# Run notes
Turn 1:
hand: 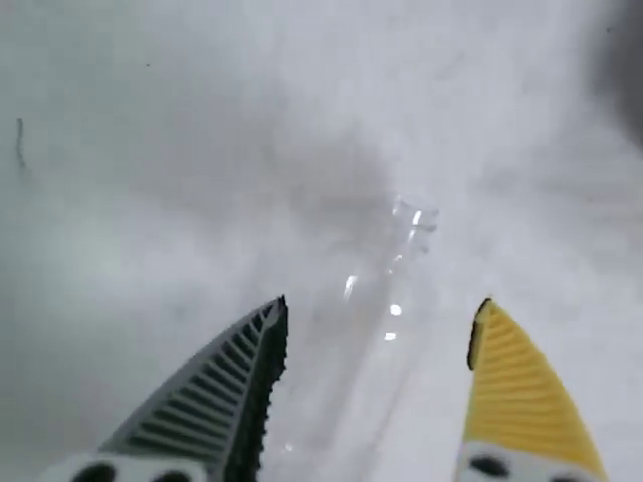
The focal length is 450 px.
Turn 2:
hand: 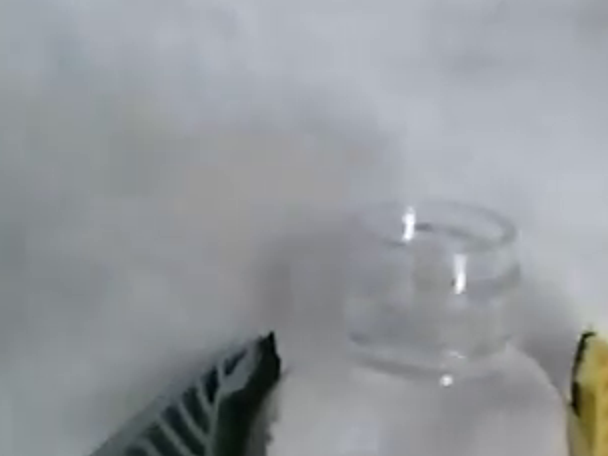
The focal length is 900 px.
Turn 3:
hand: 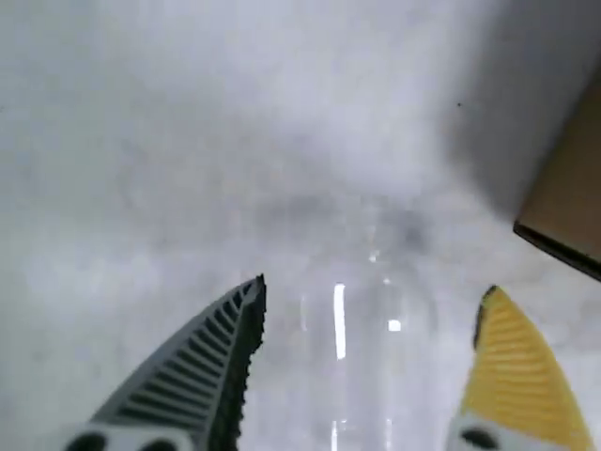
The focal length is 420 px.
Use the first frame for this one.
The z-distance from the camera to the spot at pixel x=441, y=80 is fifteen centimetres.
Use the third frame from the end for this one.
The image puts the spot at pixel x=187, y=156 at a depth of fifteen centimetres.
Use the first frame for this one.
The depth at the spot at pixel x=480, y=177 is sixteen centimetres.
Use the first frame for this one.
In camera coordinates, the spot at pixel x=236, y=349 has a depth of eleven centimetres.
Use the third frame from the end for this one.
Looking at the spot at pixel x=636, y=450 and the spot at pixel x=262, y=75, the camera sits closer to the spot at pixel x=262, y=75.
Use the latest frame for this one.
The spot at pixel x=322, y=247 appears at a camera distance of fifteen centimetres.
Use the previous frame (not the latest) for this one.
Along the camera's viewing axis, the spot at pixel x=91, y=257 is thirteen centimetres out.
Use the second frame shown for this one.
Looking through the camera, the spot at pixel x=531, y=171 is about twelve centimetres away.
